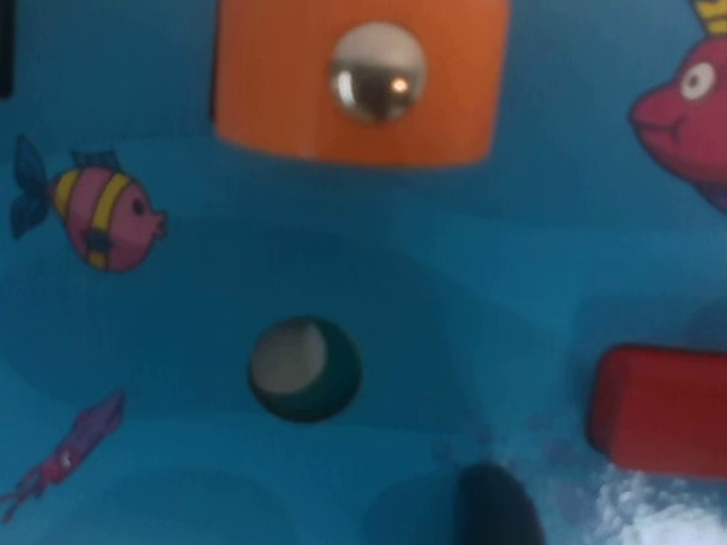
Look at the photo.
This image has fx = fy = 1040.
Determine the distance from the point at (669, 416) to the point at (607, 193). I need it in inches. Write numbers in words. one inch
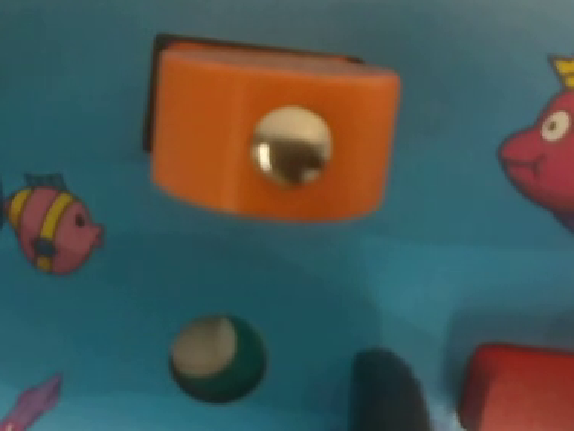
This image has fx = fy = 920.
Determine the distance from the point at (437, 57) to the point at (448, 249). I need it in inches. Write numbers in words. one inch
